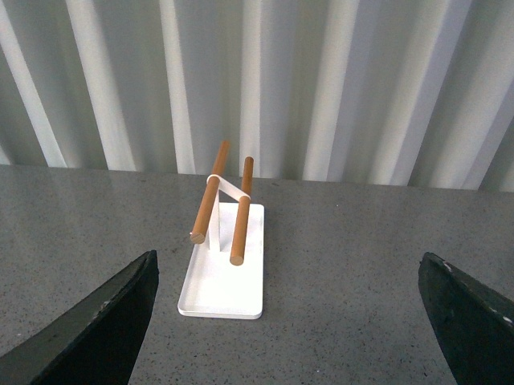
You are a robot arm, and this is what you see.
the white tray @ [229, 281] alignment move from the gripper axis (cm; positive means right and down) = -4.6, 25.8
end effector to the white tray @ [229, 281] axial (cm) = 25.4
